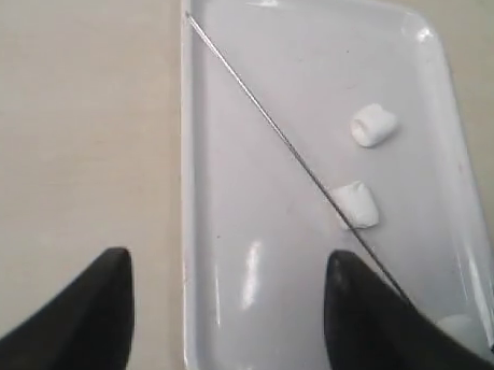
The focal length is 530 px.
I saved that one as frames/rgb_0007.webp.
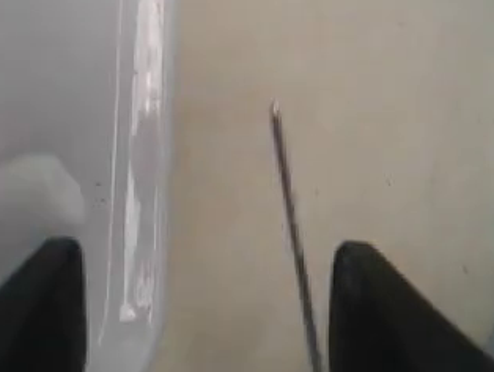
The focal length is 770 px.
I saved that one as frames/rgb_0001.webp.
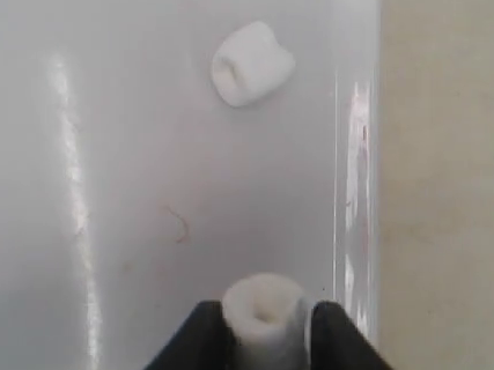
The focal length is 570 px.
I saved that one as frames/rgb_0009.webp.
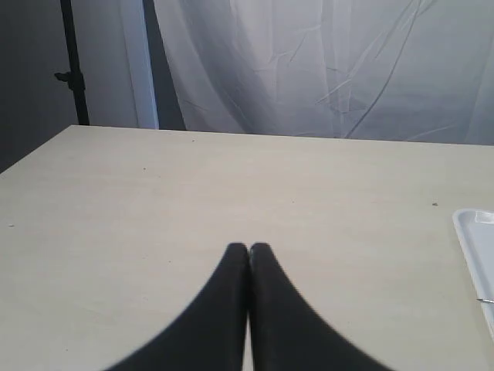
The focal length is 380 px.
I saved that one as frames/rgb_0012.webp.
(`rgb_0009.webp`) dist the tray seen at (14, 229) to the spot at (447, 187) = 215mm
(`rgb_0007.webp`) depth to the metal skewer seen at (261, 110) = 326mm
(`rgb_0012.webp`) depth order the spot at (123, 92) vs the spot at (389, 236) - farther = The spot at (123, 92)
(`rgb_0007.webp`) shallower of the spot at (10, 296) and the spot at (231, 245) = The spot at (10, 296)
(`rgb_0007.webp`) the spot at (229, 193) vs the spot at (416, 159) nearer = The spot at (229, 193)
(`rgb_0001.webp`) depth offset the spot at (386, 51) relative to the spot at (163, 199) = 168mm
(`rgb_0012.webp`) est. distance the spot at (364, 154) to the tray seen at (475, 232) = 221mm
